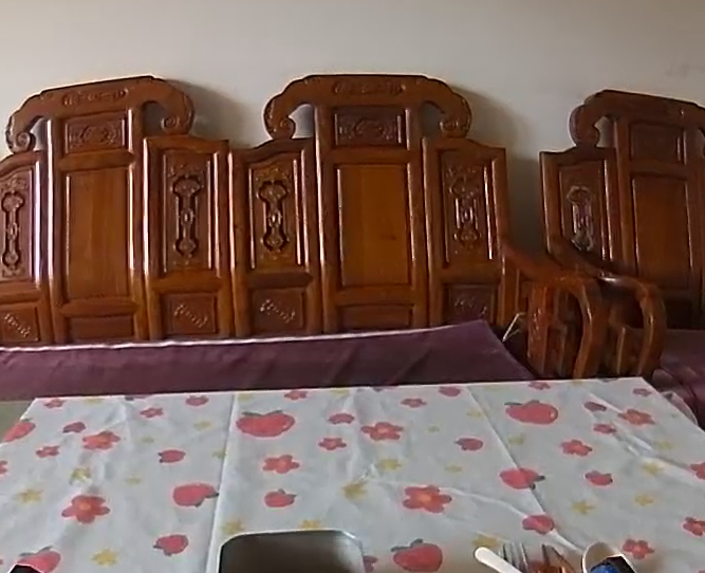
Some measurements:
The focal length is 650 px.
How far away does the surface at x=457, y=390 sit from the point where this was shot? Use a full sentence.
The camera is separated from the surface at x=457, y=390 by 99.0 cm.
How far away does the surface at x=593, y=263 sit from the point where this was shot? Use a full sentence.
The camera is separated from the surface at x=593, y=263 by 160.0 cm.
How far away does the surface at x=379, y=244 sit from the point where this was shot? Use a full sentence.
The camera is separated from the surface at x=379, y=244 by 163.1 cm.
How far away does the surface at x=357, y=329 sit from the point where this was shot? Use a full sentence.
The camera is separated from the surface at x=357, y=329 by 163.0 cm.
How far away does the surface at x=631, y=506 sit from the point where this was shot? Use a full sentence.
The camera is separated from the surface at x=631, y=506 by 66.2 cm.
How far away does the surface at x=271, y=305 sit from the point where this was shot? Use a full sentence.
The camera is separated from the surface at x=271, y=305 by 161.6 cm.
